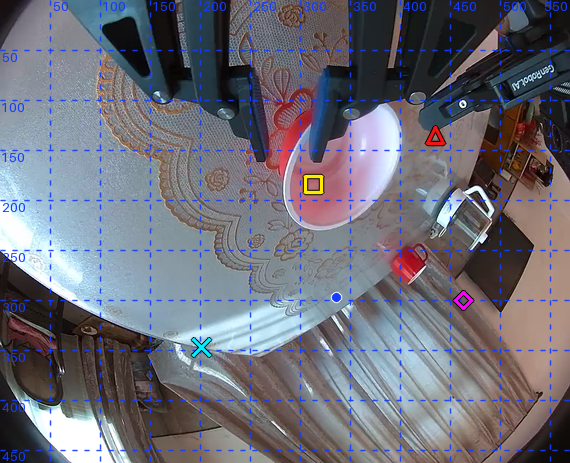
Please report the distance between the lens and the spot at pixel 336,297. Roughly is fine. 52 centimeters
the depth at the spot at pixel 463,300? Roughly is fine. 126 centimeters
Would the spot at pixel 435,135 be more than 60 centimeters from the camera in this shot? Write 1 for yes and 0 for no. 0
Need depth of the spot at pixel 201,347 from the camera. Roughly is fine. 35 centimeters
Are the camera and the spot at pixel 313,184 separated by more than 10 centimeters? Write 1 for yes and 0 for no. 1
